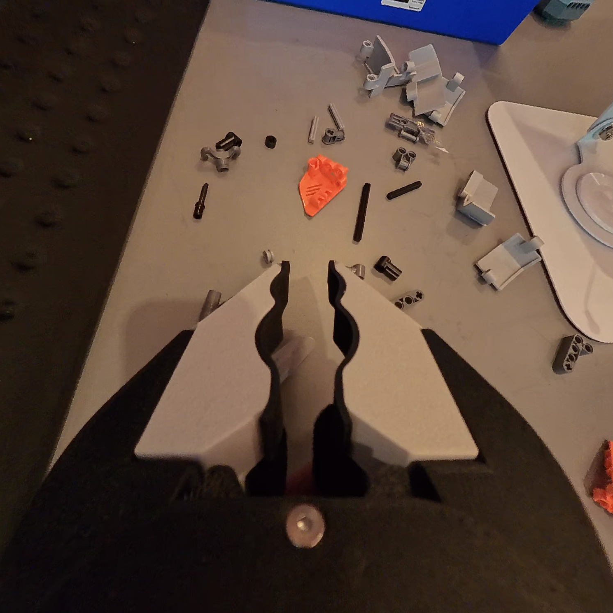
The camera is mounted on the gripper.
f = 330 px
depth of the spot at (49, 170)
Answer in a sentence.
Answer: Seen from the camera, the spot at (49, 170) lies at a depth of 16 cm.
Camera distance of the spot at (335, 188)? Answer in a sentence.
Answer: From the lens, the spot at (335, 188) is about 22 cm away.
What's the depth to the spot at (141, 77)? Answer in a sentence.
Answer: Seen from the camera, the spot at (141, 77) lies at a depth of 19 cm.
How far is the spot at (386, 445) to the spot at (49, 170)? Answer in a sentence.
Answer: The vector from the spot at (386, 445) to the spot at (49, 170) has a length of 19 cm.
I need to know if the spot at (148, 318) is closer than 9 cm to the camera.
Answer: Nope.
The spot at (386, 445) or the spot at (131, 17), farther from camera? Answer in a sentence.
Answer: Of the spot at (386, 445) and the spot at (131, 17), the one sitting further away is the spot at (131, 17).
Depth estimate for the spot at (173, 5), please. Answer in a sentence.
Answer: The distance from the camera to the spot at (173, 5) is 21 cm.
